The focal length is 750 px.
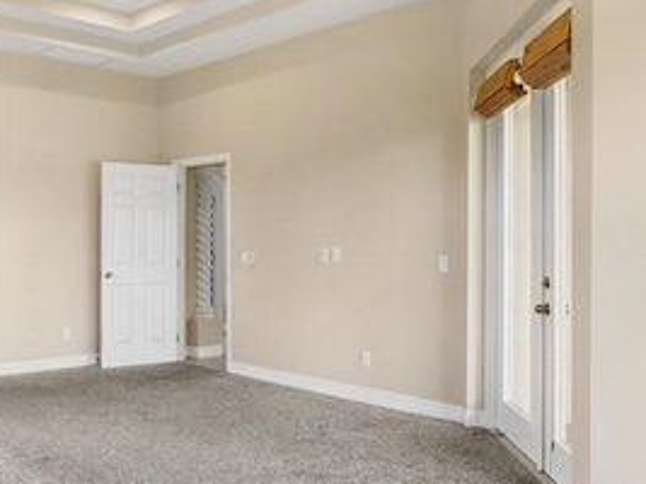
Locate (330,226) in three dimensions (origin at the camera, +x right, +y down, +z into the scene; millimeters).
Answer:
(44, -123, 5927)

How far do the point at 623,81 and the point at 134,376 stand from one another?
4.97 metres

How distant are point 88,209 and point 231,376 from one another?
2138mm

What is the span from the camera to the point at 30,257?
21.9 ft

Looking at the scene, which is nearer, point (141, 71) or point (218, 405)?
point (218, 405)

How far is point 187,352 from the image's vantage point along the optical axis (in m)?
7.68

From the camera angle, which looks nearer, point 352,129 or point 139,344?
point 352,129

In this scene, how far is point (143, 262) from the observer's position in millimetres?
7190

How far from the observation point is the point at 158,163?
7613mm

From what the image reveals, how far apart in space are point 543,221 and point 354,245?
193cm

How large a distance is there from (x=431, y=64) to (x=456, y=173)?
31.6 inches

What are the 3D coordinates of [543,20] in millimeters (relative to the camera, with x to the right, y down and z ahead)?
(1090, -1106, 3835)

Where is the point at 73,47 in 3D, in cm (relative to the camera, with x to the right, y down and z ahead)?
(-214, -167, 629)

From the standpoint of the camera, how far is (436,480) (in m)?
3.86

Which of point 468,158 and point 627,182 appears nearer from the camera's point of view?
point 627,182

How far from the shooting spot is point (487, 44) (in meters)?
4.50

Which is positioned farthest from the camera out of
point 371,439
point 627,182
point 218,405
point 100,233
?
point 100,233

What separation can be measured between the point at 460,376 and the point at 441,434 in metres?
0.47

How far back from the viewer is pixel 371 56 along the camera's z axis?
5.66 meters

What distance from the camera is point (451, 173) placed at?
5164 millimetres

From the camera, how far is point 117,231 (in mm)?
7008

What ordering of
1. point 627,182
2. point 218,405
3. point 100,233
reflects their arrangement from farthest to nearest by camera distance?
point 100,233, point 218,405, point 627,182

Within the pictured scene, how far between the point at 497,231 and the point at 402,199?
2.66 feet
